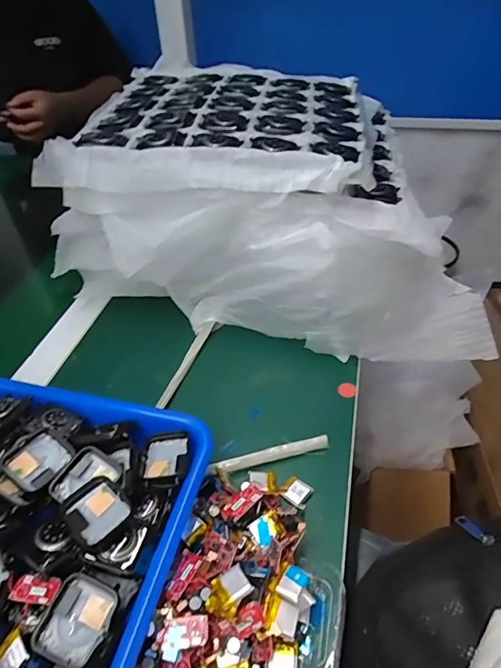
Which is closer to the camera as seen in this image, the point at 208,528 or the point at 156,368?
the point at 208,528

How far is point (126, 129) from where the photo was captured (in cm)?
43.1

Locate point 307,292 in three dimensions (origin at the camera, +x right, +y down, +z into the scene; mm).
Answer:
(54, -39, 416)

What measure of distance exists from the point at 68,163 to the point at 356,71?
700mm

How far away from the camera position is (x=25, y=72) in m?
1.04

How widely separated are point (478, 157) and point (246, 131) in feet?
2.73

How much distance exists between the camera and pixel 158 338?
46.5cm

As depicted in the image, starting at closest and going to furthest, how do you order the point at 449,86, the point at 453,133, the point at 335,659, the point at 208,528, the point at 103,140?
the point at 335,659 → the point at 208,528 → the point at 103,140 → the point at 449,86 → the point at 453,133

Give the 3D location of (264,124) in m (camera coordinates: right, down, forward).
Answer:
(0.014, -0.204, 0.427)

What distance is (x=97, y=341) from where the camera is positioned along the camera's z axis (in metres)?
0.46

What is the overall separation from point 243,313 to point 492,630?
0.33 meters

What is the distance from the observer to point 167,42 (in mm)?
620

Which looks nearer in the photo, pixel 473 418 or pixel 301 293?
pixel 301 293

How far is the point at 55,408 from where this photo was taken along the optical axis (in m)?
0.36

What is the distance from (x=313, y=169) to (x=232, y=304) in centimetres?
14.5

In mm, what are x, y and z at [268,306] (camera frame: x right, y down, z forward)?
(17, -26, 421)

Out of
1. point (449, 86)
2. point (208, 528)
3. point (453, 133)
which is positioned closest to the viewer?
point (208, 528)

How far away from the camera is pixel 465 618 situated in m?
0.35

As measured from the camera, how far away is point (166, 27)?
0.61m

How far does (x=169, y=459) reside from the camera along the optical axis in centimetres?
32.5

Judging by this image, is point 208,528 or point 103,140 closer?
point 208,528

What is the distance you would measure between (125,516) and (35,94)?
1004 mm

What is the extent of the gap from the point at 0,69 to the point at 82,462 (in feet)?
3.60
